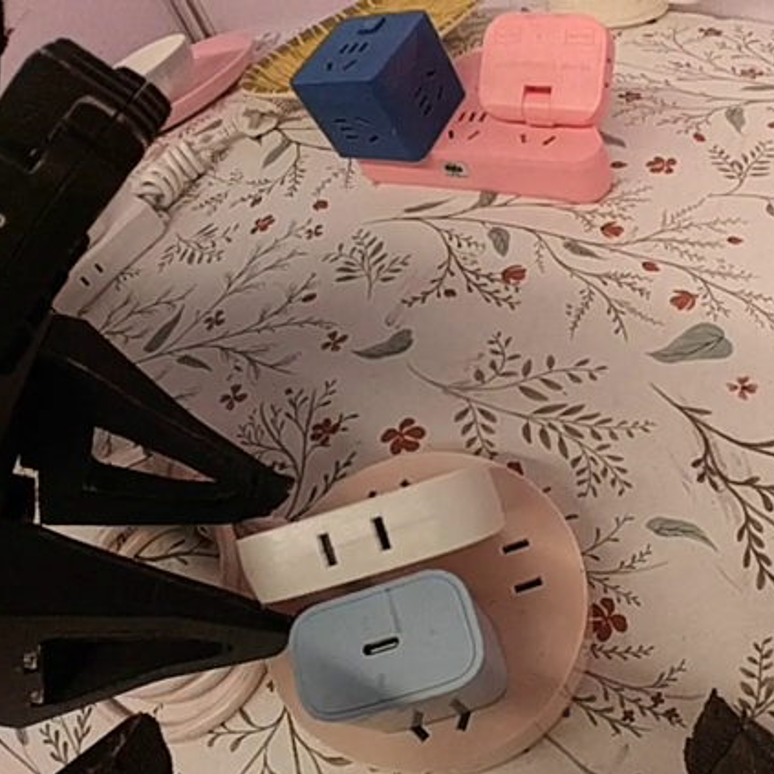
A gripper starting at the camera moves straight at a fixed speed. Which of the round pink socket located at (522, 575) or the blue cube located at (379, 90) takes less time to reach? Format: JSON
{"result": "the round pink socket"}
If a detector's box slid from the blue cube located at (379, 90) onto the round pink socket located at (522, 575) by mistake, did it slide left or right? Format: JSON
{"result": "right"}
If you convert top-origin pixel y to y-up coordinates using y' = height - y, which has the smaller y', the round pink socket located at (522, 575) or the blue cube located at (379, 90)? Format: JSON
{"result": "the round pink socket"}
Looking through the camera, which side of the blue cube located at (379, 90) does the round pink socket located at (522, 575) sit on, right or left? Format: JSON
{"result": "right"}
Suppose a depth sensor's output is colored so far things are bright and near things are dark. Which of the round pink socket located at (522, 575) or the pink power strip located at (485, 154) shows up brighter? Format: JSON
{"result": "the pink power strip"}
